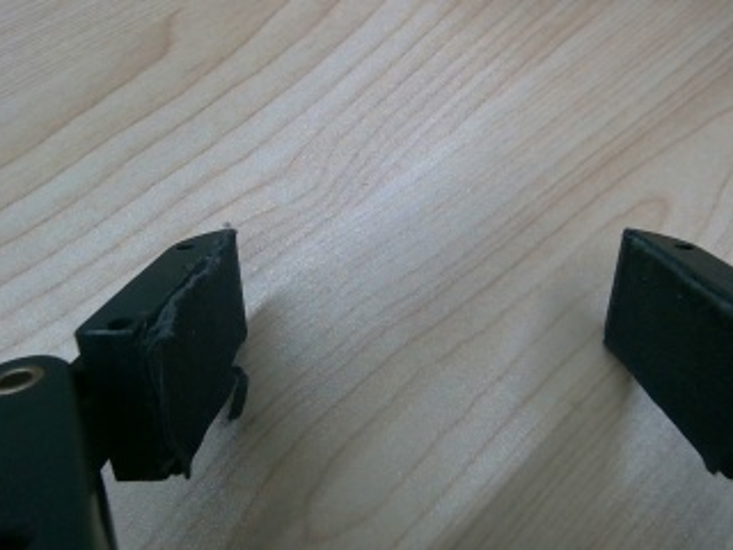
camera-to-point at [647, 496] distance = 87 millimetres
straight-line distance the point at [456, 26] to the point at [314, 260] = 82 millimetres
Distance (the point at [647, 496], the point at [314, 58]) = 128 millimetres
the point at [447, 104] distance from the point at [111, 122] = 86 millimetres
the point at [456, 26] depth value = 139 millimetres
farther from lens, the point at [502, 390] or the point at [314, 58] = the point at [314, 58]
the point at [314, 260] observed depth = 110 millimetres
